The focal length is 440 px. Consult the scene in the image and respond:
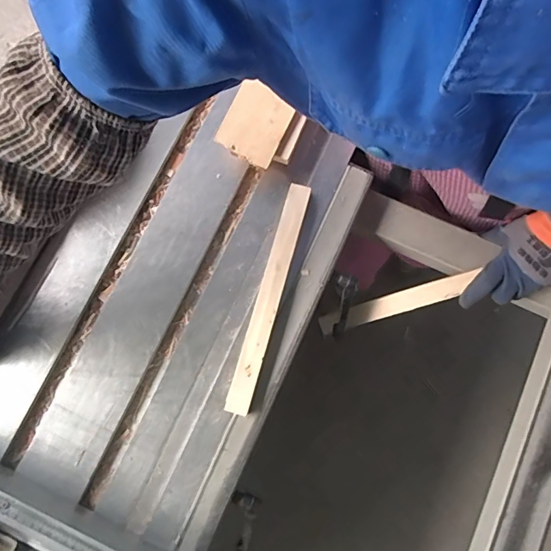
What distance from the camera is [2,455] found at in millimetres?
527

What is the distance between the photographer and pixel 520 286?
55.0cm

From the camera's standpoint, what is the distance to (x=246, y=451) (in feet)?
1.728

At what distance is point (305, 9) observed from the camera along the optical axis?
0.209 m

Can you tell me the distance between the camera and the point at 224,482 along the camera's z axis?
1.711 ft

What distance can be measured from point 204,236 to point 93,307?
0.172 metres

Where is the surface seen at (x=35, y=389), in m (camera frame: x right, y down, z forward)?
(-0.298, 0.142, 0.542)

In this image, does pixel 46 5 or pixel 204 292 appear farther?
pixel 204 292

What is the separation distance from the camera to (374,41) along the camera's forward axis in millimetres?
227

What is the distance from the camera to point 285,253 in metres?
0.570

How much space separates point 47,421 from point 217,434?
21.2 cm

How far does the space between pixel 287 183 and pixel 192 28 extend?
0.362 meters

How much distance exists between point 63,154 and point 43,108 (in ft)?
0.106

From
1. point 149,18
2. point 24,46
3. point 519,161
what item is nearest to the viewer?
point 149,18

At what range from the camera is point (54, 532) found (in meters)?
0.464

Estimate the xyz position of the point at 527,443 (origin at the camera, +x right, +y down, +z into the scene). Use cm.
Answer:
(30.2, 20.1, 52.2)

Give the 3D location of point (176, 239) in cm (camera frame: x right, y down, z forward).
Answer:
(-13.1, -4.7, 57.7)

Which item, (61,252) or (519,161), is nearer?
(519,161)

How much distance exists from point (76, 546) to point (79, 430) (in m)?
0.123

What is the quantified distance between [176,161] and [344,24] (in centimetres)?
42.6

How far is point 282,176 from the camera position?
0.600m

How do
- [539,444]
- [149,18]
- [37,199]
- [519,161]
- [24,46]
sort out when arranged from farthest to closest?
[539,444] > [37,199] > [24,46] > [519,161] > [149,18]

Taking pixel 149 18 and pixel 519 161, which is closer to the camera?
pixel 149 18
